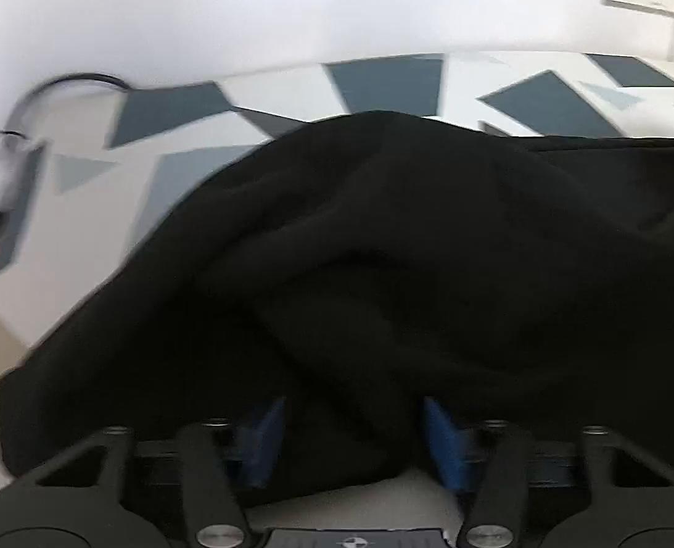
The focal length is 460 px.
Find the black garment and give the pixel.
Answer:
[474, 269]

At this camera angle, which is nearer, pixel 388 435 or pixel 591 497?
pixel 591 497

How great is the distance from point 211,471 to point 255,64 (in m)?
0.37

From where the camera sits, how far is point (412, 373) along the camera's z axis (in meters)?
0.15

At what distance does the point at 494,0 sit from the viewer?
35.1 centimetres

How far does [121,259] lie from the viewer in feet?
0.81

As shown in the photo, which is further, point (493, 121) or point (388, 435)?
point (493, 121)

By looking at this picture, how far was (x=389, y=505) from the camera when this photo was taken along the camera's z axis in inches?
5.66

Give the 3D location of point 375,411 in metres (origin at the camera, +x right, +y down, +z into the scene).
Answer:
(0.012, 0.044, 0.143)

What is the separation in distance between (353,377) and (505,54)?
366mm

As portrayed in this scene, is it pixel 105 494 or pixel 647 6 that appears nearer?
pixel 105 494

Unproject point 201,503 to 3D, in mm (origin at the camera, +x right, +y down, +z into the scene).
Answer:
(-23, 38, 67)

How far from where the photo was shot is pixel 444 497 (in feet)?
0.47

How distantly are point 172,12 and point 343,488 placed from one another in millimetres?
372

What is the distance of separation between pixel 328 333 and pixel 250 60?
0.31m

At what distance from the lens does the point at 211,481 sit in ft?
0.24

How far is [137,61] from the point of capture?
0.35 meters

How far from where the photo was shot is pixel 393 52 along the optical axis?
0.38 metres
